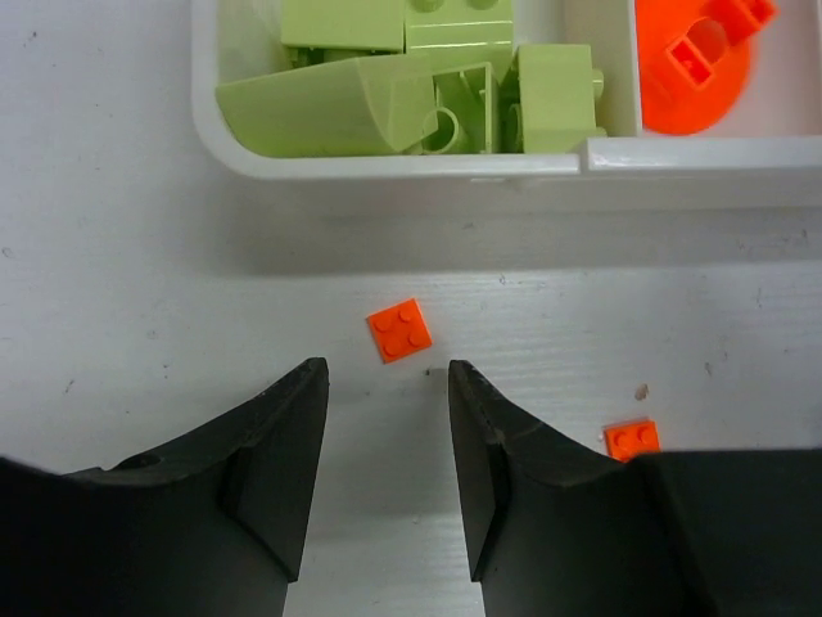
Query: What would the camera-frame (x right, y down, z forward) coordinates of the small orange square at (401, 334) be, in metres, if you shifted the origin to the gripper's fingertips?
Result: [0.002, -0.010, 0.009]
